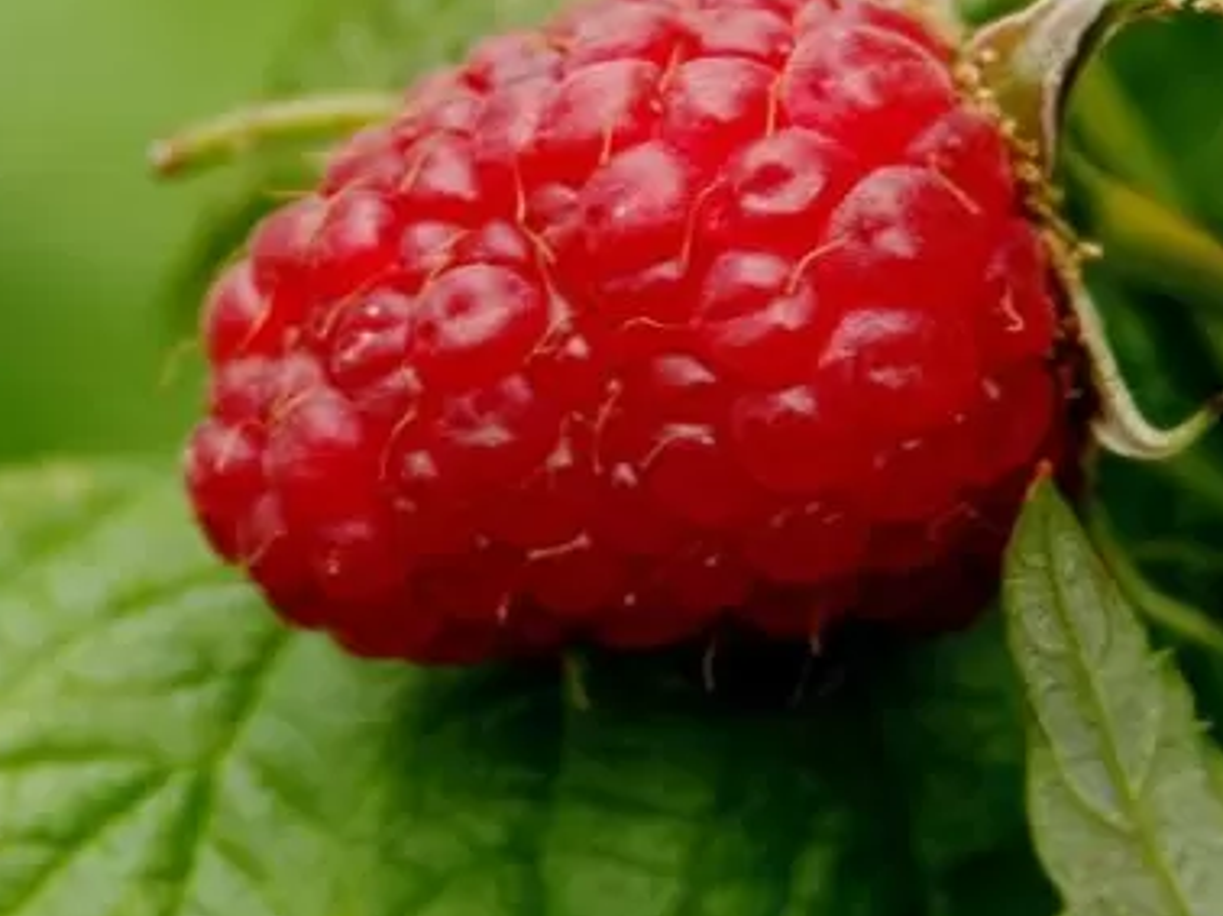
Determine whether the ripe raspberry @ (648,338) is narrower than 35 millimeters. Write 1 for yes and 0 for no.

1

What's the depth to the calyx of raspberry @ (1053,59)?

Depth: 122 millimeters.

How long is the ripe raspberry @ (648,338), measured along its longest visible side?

It measures roughly 22 millimeters.

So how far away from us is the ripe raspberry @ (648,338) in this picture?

Somewhere near 120 millimeters.

